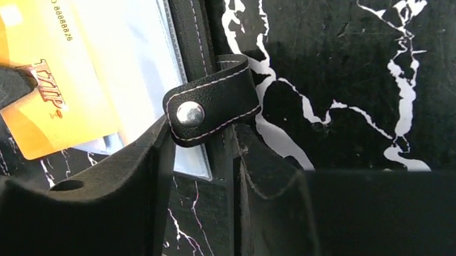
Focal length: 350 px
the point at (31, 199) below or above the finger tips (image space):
below
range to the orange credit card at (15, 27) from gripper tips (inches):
3.9
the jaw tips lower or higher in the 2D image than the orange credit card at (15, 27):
lower
